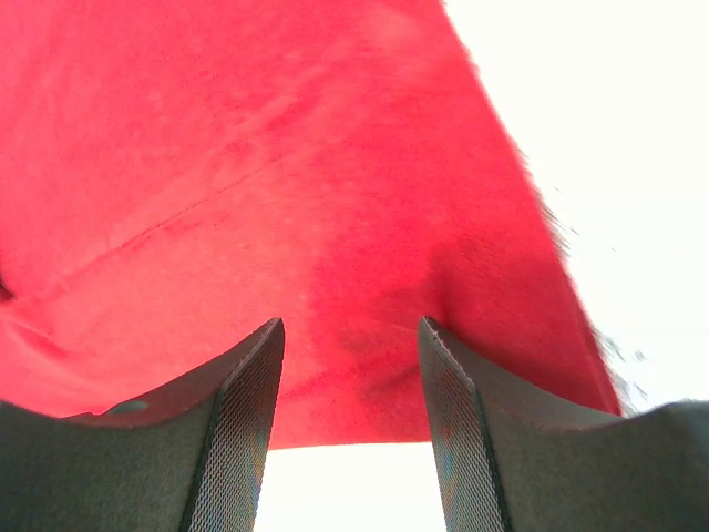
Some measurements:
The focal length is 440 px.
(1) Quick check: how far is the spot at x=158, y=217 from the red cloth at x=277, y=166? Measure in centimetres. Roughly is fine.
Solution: 8 cm.
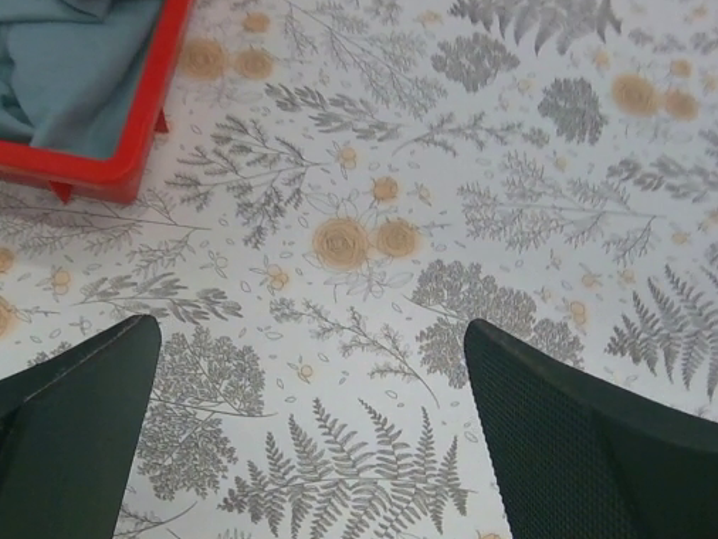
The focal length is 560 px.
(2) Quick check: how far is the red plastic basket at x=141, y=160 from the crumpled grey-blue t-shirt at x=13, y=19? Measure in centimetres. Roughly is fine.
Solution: 14 cm.
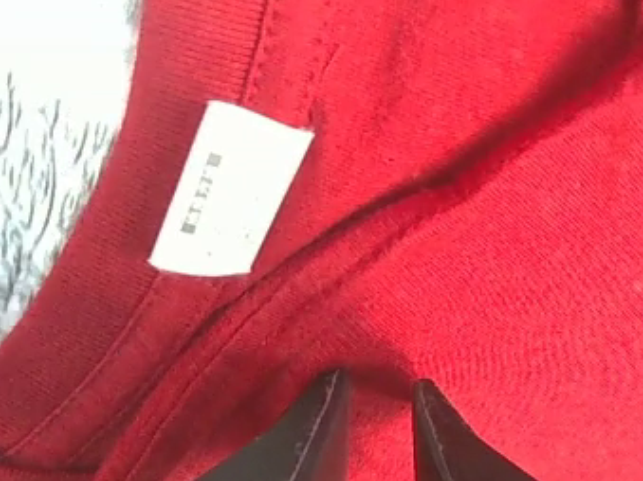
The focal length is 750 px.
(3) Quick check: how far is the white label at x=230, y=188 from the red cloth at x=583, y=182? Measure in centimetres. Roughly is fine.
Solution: 6 cm.
